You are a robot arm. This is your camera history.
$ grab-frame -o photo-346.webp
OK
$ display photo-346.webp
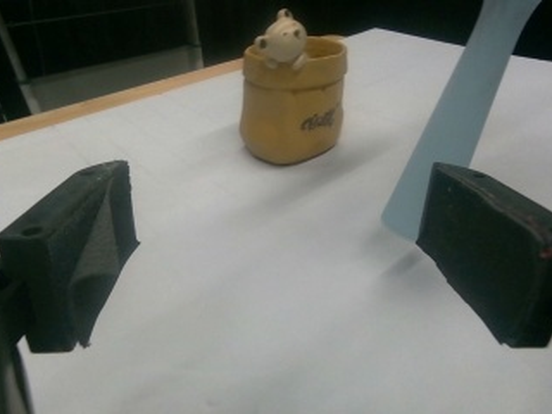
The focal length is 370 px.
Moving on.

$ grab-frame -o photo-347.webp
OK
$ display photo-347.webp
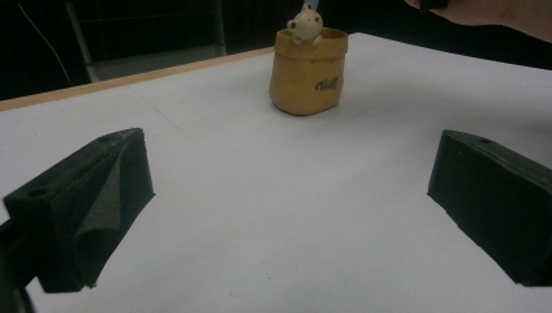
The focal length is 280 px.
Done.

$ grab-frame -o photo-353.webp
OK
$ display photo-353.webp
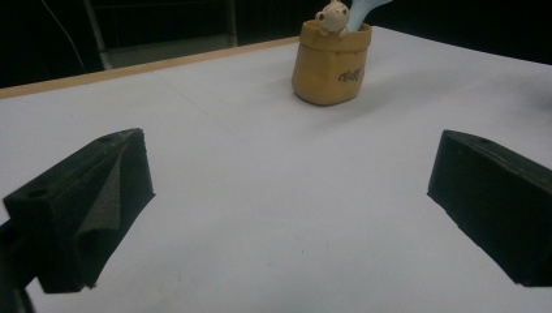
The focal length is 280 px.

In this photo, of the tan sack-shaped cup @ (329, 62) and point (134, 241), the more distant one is the tan sack-shaped cup @ (329, 62).
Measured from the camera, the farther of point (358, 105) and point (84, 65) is point (84, 65).
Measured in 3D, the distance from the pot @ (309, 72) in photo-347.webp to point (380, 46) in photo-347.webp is 14.5 in.
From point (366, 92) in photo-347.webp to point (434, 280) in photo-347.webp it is 10.3 in.
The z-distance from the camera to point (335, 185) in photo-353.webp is 8.2 in.
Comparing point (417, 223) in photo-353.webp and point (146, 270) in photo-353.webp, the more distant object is point (417, 223) in photo-353.webp.
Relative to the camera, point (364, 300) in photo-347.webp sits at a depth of 5.5 in.
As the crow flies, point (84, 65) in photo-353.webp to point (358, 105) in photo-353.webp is 59.9 in.
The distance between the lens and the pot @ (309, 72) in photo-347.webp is 10.9 in.
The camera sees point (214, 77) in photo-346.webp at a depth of 18.3 in.
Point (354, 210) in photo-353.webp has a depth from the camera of 7.4 in.
